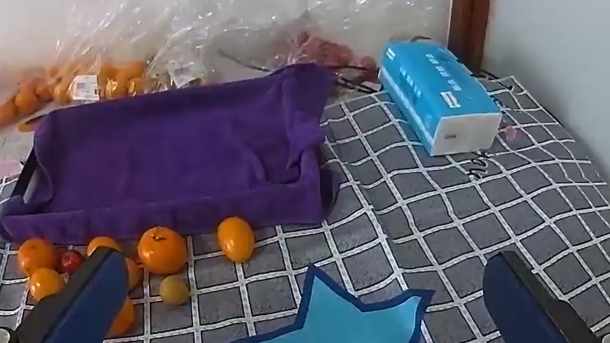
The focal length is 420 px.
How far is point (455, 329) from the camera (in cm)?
27.1
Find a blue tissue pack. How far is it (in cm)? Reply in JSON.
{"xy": [446, 106], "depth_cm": 41.2}
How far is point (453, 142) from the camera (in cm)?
42.8
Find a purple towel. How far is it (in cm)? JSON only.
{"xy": [190, 158], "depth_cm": 45.2}
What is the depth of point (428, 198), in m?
0.380
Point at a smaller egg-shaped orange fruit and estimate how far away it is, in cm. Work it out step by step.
Pixel: (236, 234)
Endpoints: (229, 217), (244, 261)
Apparent span = sqrt((244 - 229)^2 + (261 - 217)^2) = 46 px
Real span ≈ 3.9 cm
Distance = focal length * real span / apparent span = 420 * 3.9 / 46 = 35.6 cm
